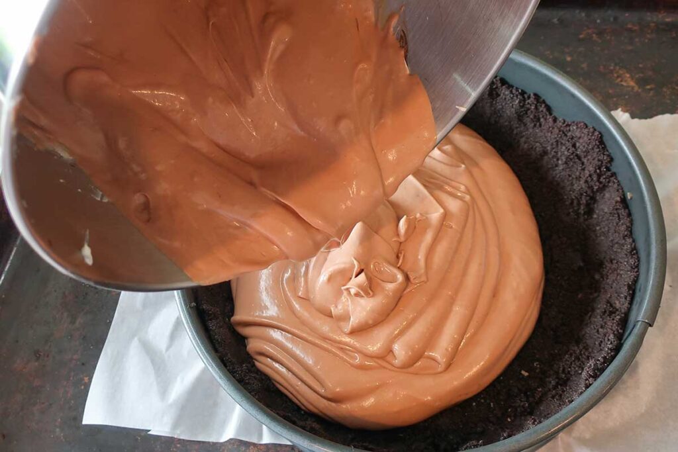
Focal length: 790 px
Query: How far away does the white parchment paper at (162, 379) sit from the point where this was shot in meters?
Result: 0.435
